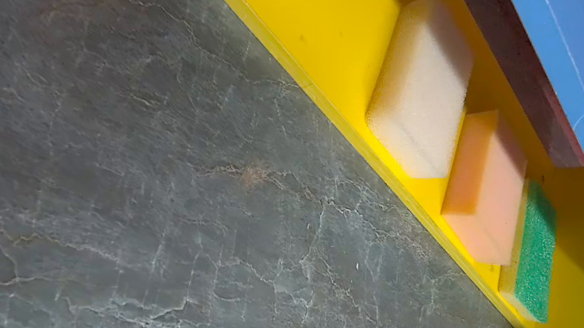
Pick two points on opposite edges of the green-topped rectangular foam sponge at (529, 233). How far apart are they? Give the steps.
Physical span ≈ 12.1 cm
Opposite edges: (522, 314), (534, 182)
Span in the image = √((534 - 522)² + (314 - 182)²) = 133 px
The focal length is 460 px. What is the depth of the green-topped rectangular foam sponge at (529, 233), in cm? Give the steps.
Distance = focal length × physical span / span in the image = 460 × 12.1 / 133 = 41.8 cm
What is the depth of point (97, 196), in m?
0.200
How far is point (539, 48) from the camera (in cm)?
20.3
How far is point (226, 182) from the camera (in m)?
0.248
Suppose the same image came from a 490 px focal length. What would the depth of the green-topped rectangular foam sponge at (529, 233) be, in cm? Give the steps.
Distance = focal length × physical span / span in the image = 490 × 12.1 / 133 = 44.6 cm
